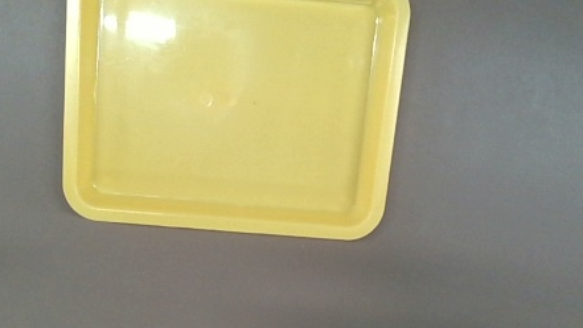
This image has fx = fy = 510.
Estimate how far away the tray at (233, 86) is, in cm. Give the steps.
True size: about 33.2 cm
Opposite edges: (67, 82), (396, 107)
Apparent size = sqrt((396 - 67)^2 + (107 - 82)^2) = 330 px
Distance from the camera = focal length * true size / apparent size = 510 * 33.2 / 330 = 51.3 cm
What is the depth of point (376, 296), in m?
0.576
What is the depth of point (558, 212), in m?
0.564
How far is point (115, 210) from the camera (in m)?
0.529
